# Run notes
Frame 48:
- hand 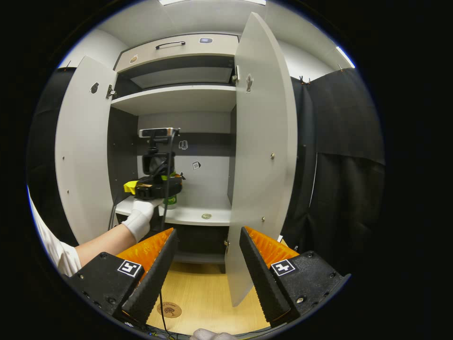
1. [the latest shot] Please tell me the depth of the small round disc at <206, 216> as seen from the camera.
about 451 mm
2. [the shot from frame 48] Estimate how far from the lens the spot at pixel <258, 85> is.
about 195 mm
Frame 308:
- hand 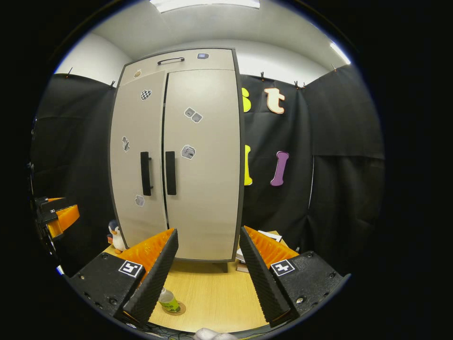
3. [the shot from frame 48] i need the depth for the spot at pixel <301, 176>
about 1085 mm
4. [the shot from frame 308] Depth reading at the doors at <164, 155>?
about 399 mm
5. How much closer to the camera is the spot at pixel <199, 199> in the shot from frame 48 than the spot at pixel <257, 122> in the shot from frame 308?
380 mm
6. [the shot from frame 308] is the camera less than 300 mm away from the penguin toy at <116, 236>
no
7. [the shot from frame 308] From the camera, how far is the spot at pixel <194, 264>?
about 536 mm
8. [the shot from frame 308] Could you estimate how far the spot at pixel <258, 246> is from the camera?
about 106 mm
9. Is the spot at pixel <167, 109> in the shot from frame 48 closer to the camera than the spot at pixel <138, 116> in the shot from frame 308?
no
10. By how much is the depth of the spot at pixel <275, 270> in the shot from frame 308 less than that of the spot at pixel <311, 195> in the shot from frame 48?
1039 mm
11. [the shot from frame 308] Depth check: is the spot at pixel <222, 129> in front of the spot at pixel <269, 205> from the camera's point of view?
yes
